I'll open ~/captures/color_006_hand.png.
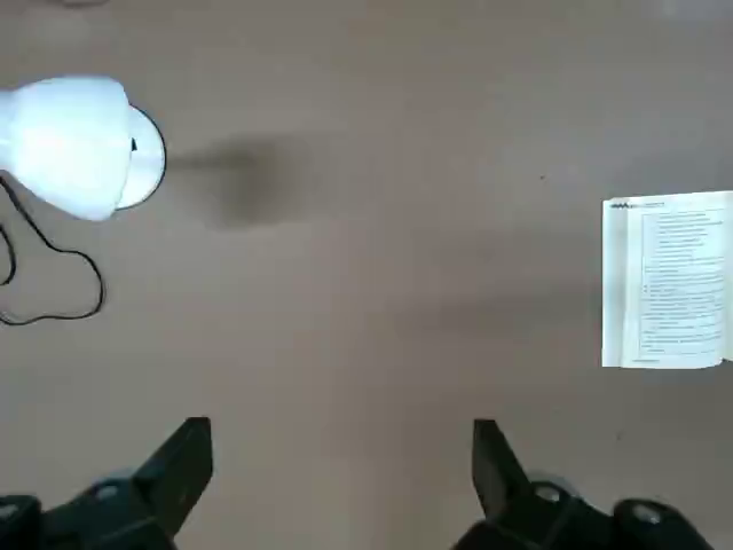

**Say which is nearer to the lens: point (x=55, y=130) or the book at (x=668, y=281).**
Point (x=55, y=130)

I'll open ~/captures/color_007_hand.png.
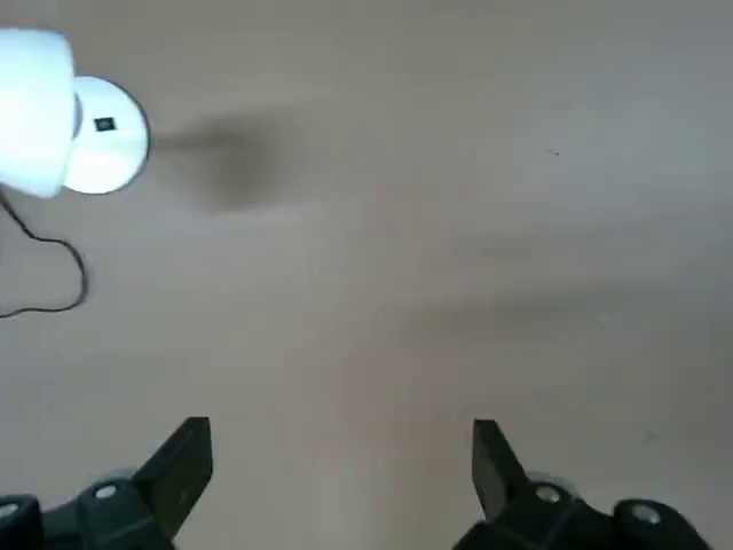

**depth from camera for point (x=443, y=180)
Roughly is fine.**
~55cm

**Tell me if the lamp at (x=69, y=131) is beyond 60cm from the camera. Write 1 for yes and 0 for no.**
0

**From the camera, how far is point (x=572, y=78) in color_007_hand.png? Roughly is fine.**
~53cm

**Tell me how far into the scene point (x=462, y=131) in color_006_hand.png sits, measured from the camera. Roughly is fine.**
~60cm

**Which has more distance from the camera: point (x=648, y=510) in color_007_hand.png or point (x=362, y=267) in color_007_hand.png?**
Point (x=362, y=267) in color_007_hand.png

